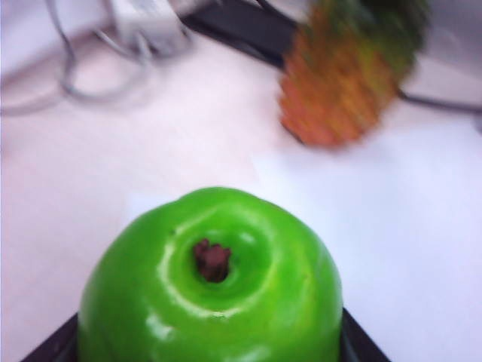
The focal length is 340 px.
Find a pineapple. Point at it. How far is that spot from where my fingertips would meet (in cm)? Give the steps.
Where the fingertips would meet: at (213, 313), depth ≈ 9.6 cm
Pineapple: at (350, 58), depth ≈ 22.3 cm
Ahead = object depth − fingertip depth = 22.3 − 9.6 = 12.7 cm
Right of the fingertips ≈ 7.7 cm
Down from the fingertips ≈ -11.6 cm
Distance = √(ahead² + right² + down²) = √(12.7² + 7.7² + (-11.6)²) = 18.8 cm
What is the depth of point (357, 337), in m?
0.085
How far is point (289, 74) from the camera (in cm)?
26.3
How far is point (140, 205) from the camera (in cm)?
24.4
